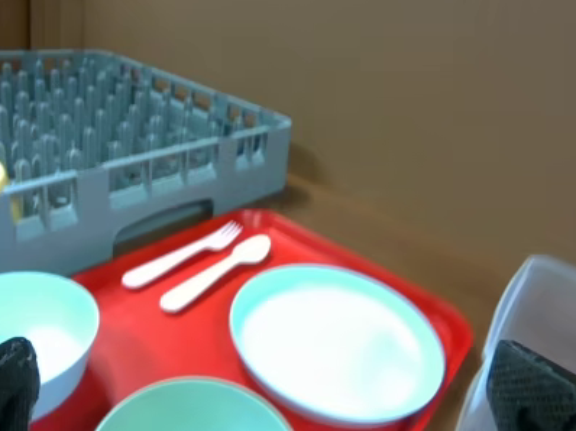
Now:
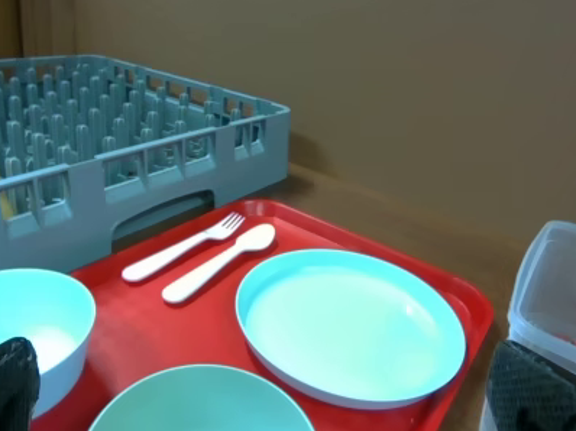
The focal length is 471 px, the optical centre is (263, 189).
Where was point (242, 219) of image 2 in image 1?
[239, 229]
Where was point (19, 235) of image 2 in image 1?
[27, 237]
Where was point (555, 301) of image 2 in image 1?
[531, 332]
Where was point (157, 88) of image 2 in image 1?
[162, 90]
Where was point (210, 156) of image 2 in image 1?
[212, 166]
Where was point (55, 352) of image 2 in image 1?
[57, 355]
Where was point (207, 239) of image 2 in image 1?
[205, 248]
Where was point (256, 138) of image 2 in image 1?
[257, 148]
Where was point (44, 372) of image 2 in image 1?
[49, 379]
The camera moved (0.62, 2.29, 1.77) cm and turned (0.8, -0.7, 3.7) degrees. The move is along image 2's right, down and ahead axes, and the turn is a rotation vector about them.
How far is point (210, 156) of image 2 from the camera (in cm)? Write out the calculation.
Same point in image 1: (212, 166)
Lens distortion: small
Without the rotation = (212, 166) rotated by (-0.8, 0.7, -3.7) degrees = (217, 176)
Shift in y = 176 − 156 = 20 px
Pixels from centre = 176 − 189 = -13 px
Depth = (focal length × move down − pixels from centre × move ahead) ÷ shift = (471 × 2.29 − (-13) × 1.77) ÷ 20 = (1078.59 − (-23.01)) ÷ 20 = 1101.6 ÷ 20 = 55.1 cm
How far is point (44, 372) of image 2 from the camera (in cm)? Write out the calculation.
Same point in image 1: (49, 379)
Lens distortion: small
Without the rotation = (49, 379) rotated by (-0.8, 0.7, -3.7) degrees = (68, 399)
Shift in y = 399 − 372 = 27 px
Pixels from centre = 399 − 189 = 210 px
Depth = (focal length × move down − pixels from centre × move ahead) ÷ shift = (471 × 2.29 − 210 × 1.77) ÷ 27 = (1078.59 − 371.7) ÷ 27 = 706.89 ÷ 27 = 26.2 cm
